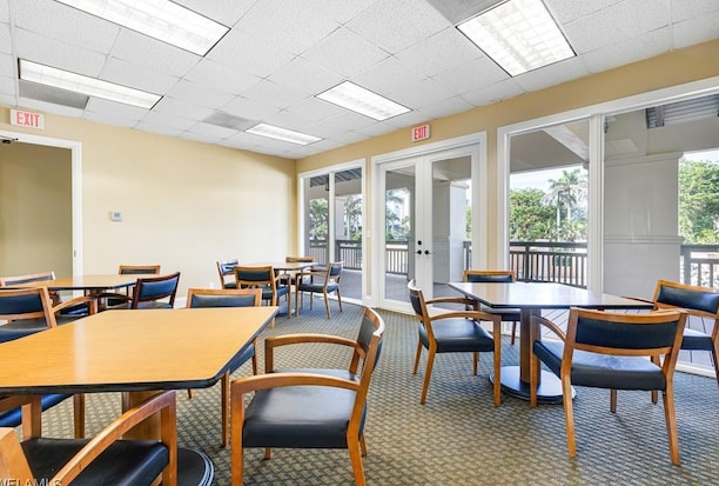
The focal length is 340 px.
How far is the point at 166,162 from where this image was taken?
5198 mm

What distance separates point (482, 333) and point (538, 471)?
923 mm

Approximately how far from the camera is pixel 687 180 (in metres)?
3.23

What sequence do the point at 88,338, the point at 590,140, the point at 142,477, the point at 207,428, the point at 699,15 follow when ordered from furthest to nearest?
the point at 590,140 > the point at 699,15 > the point at 207,428 > the point at 88,338 > the point at 142,477

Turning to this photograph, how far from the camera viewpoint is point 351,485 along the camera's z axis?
5.18 feet

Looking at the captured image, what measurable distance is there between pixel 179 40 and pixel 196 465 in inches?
119

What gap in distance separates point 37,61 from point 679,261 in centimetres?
636

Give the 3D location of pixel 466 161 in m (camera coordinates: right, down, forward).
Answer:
(1.40, -1.06, 4.44)

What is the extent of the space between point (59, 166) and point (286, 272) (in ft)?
14.3

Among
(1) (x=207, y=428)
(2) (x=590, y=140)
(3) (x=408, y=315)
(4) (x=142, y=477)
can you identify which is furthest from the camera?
(3) (x=408, y=315)

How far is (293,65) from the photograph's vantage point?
3138mm

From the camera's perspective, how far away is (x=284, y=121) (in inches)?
183

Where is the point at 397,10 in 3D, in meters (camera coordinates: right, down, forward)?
(0.27, -1.64, 2.38)

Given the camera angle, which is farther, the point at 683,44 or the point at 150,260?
the point at 150,260

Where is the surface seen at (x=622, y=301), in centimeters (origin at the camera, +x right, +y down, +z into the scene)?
(172, 39, 223)

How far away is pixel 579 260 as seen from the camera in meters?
3.84

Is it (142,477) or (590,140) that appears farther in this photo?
(590,140)

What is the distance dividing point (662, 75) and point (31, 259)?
8.38 meters

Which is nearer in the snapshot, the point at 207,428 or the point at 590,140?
the point at 207,428

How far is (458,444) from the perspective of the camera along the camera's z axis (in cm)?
189

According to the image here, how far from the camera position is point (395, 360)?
3149 mm

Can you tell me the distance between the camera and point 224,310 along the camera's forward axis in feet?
6.41

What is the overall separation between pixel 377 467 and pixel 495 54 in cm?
328
